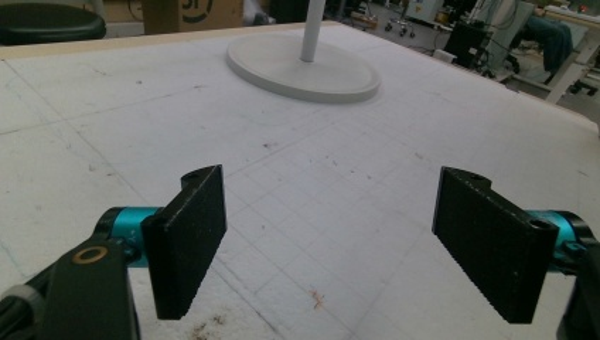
Q1. Tell me which of point (198, 108) and point (238, 46) sits nearer to the lens. Reply in plain English.
A1. Point (198, 108), by the look of it.

Q2. Of point (34, 233) and point (106, 173), is the latter farther from the camera?
A2. Yep.

Q3. I'm trying to figure out if point (245, 292) or point (479, 252) is closer to the camera. Which? Reply in plain English.
A3. Point (479, 252) is in front.

Q4. what depth is point (534, 166) at
Reply in plain English.
A4. Estimated at 32.7 centimetres.

Q5. Estimate the distance that separates point (238, 46) and point (34, 233). Reply in plain English.
A5. Straight line: 33.6 centimetres.

